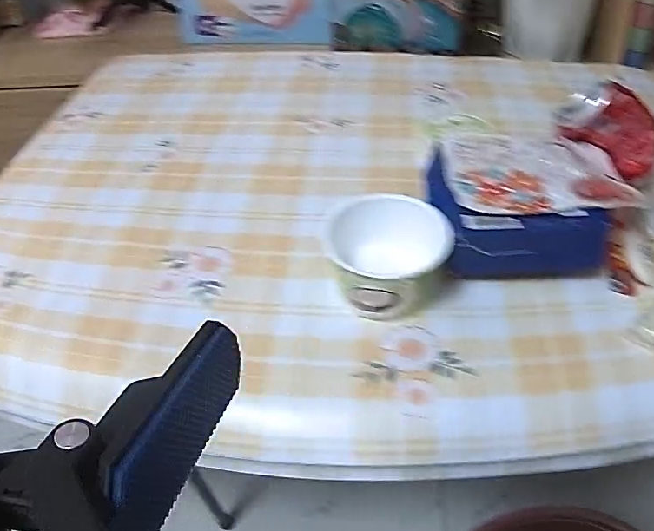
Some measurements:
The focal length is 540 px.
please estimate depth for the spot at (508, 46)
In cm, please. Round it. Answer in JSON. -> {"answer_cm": 78}
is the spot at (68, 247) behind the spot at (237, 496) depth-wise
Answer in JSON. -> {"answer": false}
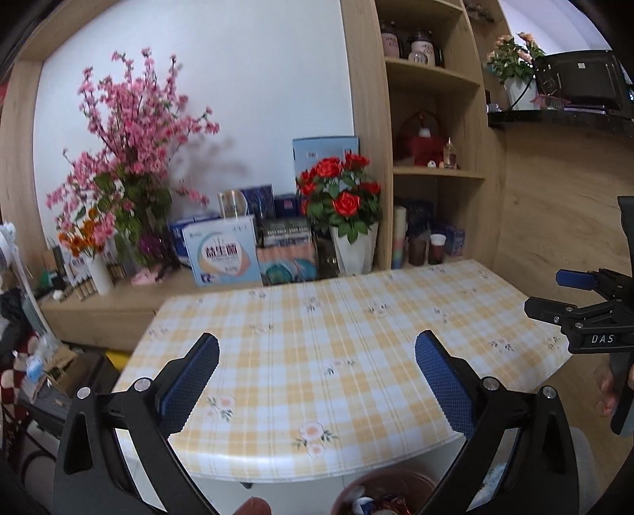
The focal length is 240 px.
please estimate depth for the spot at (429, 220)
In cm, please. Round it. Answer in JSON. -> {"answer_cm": 108}
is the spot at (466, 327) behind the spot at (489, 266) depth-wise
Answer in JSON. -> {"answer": false}
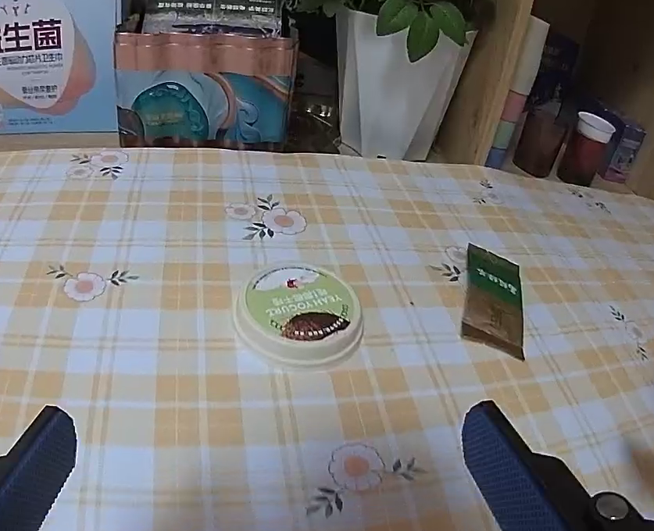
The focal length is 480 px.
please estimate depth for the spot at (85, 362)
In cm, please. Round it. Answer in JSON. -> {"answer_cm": 26}
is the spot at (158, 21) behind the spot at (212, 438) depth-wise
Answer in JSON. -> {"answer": true}
